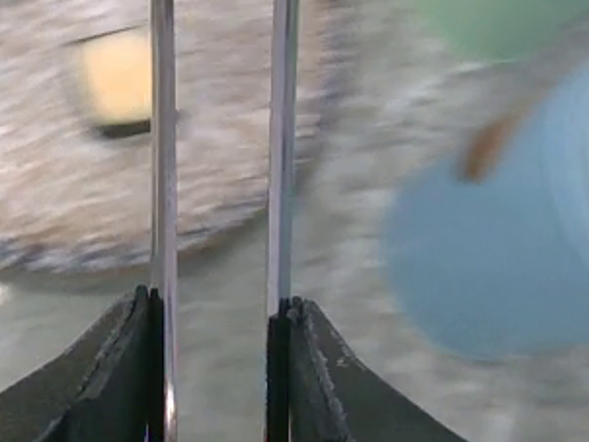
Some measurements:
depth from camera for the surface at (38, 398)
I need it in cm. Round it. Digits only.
9
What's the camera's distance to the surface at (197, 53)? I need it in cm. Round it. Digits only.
36
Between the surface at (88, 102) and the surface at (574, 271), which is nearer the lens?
surface at (574, 271)
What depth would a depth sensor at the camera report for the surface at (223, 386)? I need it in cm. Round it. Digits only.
34
